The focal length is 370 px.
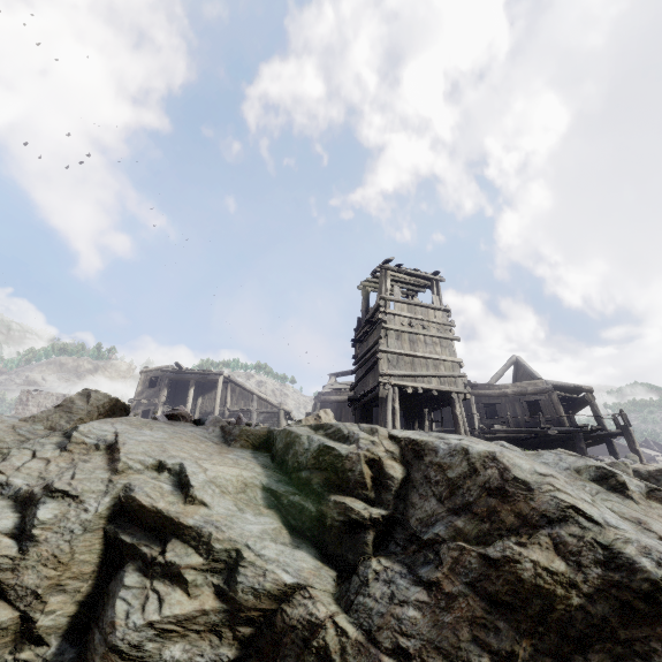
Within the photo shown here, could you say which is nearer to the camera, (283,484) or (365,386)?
(283,484)

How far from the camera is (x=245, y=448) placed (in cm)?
623

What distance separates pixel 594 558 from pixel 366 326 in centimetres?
1318

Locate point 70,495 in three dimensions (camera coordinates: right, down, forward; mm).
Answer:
(-3019, 1933, 4334)

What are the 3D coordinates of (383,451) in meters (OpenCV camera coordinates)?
(0.75, 1.72, 5.13)

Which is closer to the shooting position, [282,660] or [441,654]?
[441,654]

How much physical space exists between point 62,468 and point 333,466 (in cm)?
355

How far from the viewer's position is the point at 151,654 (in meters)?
3.46

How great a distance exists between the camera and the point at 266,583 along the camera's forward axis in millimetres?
3951

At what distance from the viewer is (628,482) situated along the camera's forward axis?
19.8ft

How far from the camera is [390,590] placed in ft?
12.5

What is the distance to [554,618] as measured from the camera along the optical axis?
10.5 feet

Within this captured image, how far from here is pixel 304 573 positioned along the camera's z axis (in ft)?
13.5

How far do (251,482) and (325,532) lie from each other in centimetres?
125

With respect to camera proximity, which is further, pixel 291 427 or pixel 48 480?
pixel 291 427

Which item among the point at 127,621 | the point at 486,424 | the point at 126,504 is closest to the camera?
the point at 127,621

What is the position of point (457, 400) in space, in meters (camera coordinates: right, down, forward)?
(4.98, 2.76, 14.25)

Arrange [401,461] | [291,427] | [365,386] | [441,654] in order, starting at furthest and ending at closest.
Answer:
[365,386] > [291,427] > [401,461] > [441,654]

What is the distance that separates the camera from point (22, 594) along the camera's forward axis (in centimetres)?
375

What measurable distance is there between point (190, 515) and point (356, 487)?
204 cm

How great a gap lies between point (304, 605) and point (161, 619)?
4.57 ft

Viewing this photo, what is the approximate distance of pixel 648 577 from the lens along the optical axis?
3131mm

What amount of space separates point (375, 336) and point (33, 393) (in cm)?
3816
